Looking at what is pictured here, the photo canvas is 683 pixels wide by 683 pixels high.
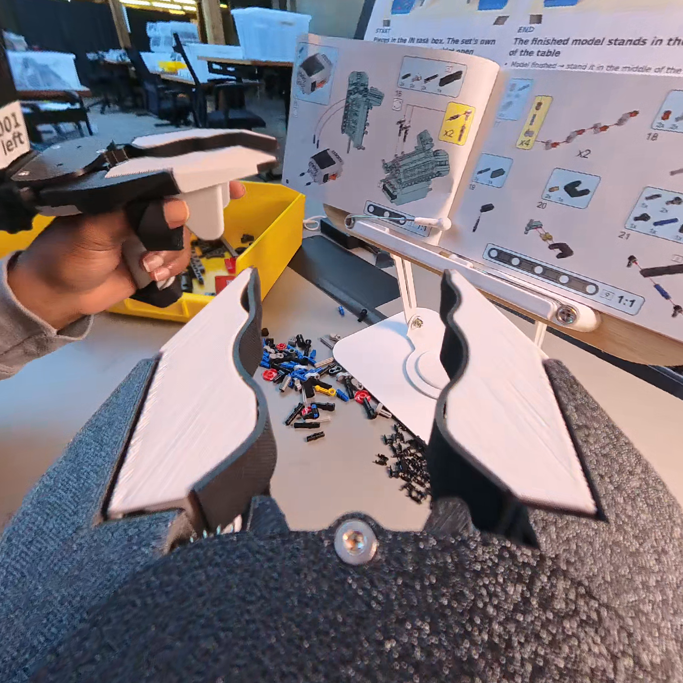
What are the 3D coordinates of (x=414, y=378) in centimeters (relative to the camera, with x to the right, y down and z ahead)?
(7.8, 3.8, 38.6)

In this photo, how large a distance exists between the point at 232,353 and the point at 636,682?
0.086 metres

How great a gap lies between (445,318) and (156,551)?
10.3 cm

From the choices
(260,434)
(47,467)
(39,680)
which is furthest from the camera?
(47,467)

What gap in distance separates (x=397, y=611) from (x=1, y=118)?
1.013 feet

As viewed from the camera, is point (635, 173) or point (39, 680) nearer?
point (39, 680)

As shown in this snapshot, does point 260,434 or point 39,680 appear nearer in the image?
point 39,680

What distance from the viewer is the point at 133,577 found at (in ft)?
0.173

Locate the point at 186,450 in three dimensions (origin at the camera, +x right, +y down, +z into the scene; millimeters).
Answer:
(-29, 20, 72)

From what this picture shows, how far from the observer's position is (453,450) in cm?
7.1

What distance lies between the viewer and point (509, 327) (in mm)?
101

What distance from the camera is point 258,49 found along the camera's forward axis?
113.54 inches

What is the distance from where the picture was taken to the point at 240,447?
0.072 m

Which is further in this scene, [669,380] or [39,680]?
[669,380]

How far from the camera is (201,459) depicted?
0.231ft

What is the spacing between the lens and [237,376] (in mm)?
87

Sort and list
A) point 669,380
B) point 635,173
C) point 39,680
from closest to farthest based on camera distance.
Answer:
point 39,680, point 635,173, point 669,380

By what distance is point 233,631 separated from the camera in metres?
0.047

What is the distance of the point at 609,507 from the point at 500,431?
0.065 feet

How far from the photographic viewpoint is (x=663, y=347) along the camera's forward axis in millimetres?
198

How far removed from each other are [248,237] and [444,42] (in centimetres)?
46.8

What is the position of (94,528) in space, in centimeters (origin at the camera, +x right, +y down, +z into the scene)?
(-3.9, 2.9, 6.1)

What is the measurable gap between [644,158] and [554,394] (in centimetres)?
19.5
